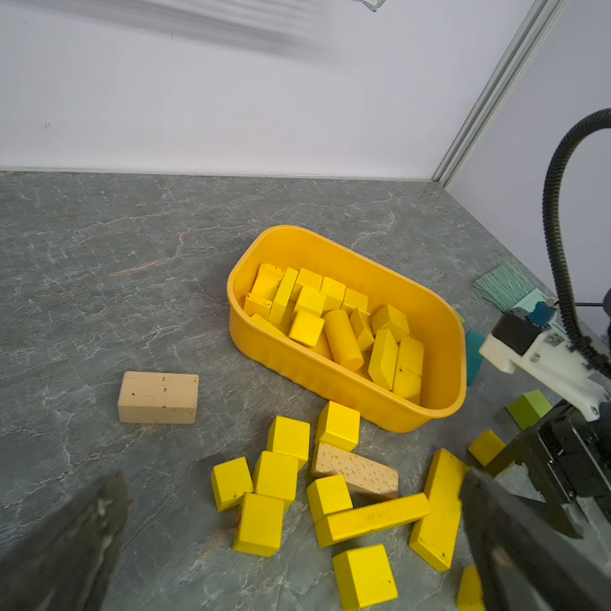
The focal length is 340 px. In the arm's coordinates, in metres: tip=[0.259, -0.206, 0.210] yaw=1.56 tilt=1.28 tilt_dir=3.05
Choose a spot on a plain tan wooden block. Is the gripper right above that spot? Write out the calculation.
Plain tan wooden block: pixel (159, 397)
Spot straight below the gripper: (202, 600)
Gap right in the picture ≈ -0.057 m
Gap up in the picture ≈ 0.113 m
Picture right, in the arm's axes = (cos(yaw), sin(yaw)) = (cos(1.56), sin(1.56)) = (0.011, 1.000)
Picture up, in the arm's axes = (-sin(yaw), cos(yaw)) = (-1.000, 0.011)
Move = gap right × picture right + gap up × picture up = -0.057 × (0.011, 1.000) + 0.113 × (-1.000, 0.011) = (-0.114, -0.056) m
Goal = tip + move = (0.259, -0.206) + (-0.114, -0.056) = (0.145, -0.262) m
Distance to move = √((-0.114)² + (-0.056)²) = 0.127 m
Lined up (within 0.02 m)? 0.127 ≥ 0.02, so no
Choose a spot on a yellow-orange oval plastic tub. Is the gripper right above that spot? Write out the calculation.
Yellow-orange oval plastic tub: pixel (287, 247)
Spot straight below the gripper: (202, 600)
Gap right in the picture ≈ 0.045 m
Gap up in the picture ≈ 0.310 m
Picture right, in the arm's axes = (cos(yaw), sin(yaw)) = (cos(1.56), sin(1.56)) = (0.011, 1.000)
Picture up, in the arm's axes = (-sin(yaw), cos(yaw)) = (-1.000, 0.011)
Move = gap right × picture right + gap up × picture up = 0.045 × (0.011, 1.000) + 0.310 × (-1.000, 0.011) = (-0.310, 0.048) m
Goal = tip + move = (0.259, -0.206) + (-0.310, 0.048) = (-0.051, -0.158) m
Distance to move = √((-0.310)² + 0.048²) = 0.314 m
Lined up (within 0.02 m)? 0.314 ≥ 0.02, so no
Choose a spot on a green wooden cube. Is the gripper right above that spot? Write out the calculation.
Green wooden cube: pixel (529, 408)
Spot straight below the gripper: (202, 600)
Gap right in the picture ≈ 0.330 m
Gap up in the picture ≈ 0.164 m
Picture right, in the arm's axes = (cos(yaw), sin(yaw)) = (cos(1.56), sin(1.56)) = (0.011, 1.000)
Picture up, in the arm's axes = (-sin(yaw), cos(yaw)) = (-1.000, 0.011)
Move = gap right × picture right + gap up × picture up = 0.330 × (0.011, 1.000) + 0.164 × (-1.000, 0.011) = (-0.160, 0.332) m
Goal = tip + move = (0.259, -0.206) + (-0.160, 0.332) = (0.099, 0.126) m
Distance to move = √((-0.160)² + 0.332²) = 0.369 m
Lined up (within 0.02 m)? 0.369 ≥ 0.02, so no
